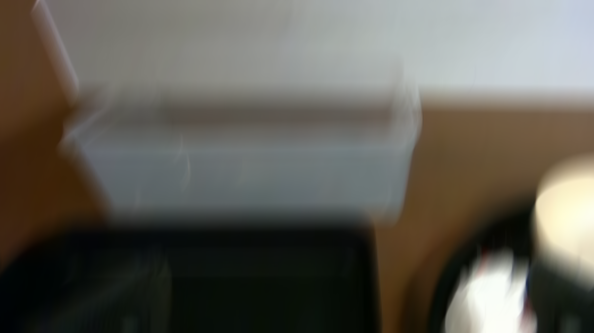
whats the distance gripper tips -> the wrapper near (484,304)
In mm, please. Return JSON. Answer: {"result_mm": 159}
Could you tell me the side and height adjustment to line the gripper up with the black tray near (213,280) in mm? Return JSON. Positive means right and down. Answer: {"right_mm": -110, "down_mm": 156}
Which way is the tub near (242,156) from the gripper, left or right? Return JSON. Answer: {"result": "left"}
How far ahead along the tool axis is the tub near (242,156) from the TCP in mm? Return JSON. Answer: {"result_mm": 203}
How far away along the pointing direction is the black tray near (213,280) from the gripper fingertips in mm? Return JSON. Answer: {"result_mm": 147}
